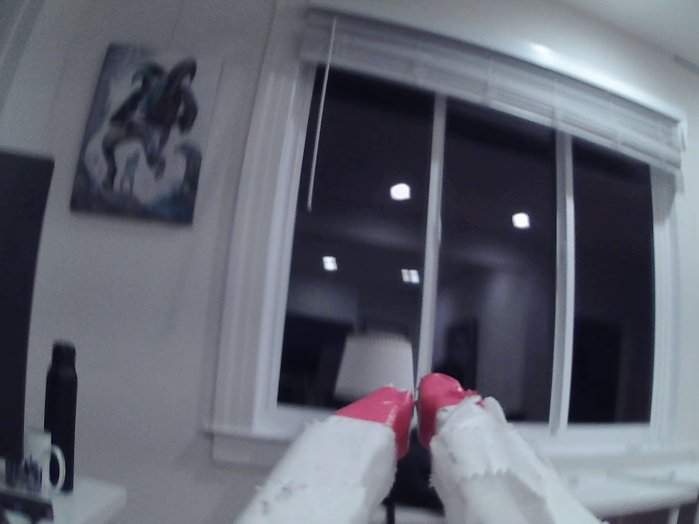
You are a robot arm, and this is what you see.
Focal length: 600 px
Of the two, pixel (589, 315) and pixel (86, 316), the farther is pixel (589, 315).
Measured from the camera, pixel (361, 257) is 7 feet away.
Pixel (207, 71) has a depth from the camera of 7 feet.
